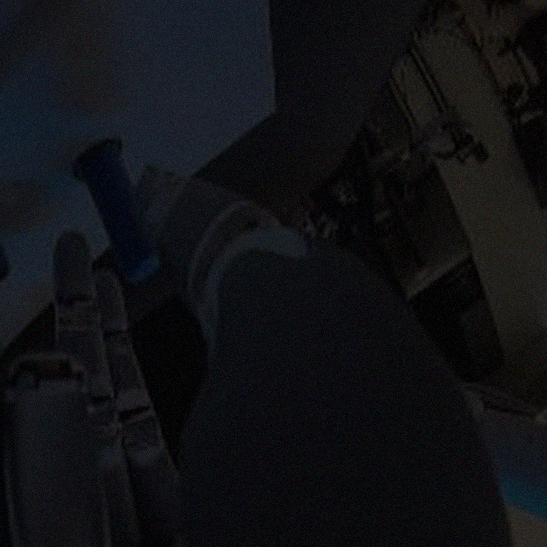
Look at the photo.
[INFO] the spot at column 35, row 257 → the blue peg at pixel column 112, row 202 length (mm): 75
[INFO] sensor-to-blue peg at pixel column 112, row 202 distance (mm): 117
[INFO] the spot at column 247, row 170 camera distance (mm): 305
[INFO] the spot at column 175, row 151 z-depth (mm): 181
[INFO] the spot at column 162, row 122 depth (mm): 149
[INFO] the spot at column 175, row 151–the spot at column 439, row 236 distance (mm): 1521
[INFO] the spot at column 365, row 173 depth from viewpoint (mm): 626
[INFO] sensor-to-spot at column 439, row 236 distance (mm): 1488
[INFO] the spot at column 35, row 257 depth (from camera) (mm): 155
